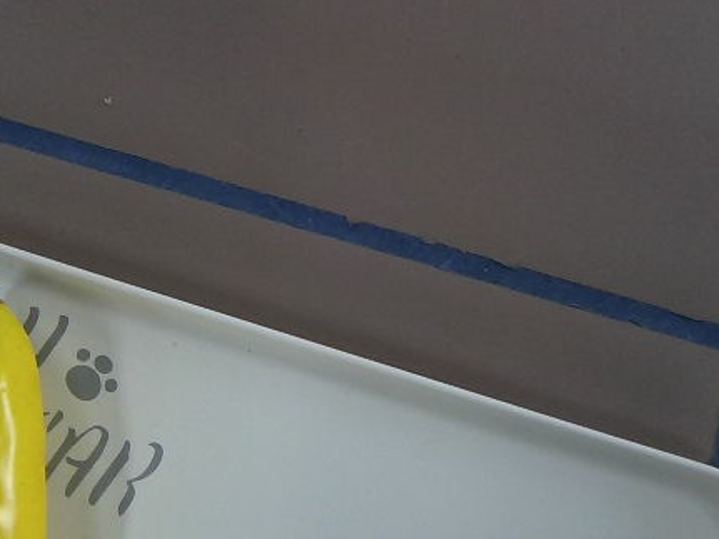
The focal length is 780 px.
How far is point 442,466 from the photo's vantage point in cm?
30.1

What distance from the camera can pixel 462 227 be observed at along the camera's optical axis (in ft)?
1.023

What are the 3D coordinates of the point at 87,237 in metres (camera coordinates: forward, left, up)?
(0.309, 0.108, 0.013)

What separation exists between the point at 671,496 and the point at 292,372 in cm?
15.4

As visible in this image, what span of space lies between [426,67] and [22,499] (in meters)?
0.223

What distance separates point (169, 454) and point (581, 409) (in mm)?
161

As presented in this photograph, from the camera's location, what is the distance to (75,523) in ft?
0.980

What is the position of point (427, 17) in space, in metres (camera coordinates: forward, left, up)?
(0.319, -0.028, 0.105)

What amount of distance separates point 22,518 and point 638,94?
285 millimetres

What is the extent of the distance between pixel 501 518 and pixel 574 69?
18.2cm

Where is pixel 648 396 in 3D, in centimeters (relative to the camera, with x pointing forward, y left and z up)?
(30.7, -11.4, -5.0)

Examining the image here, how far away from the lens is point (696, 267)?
31.2 cm

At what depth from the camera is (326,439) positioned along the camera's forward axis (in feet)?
0.990

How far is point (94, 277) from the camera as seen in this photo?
0.975 feet

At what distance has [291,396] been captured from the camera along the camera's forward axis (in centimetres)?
30.3

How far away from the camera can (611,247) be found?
1.024 feet

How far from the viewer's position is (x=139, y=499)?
29.9 centimetres

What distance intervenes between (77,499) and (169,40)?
18.5 centimetres
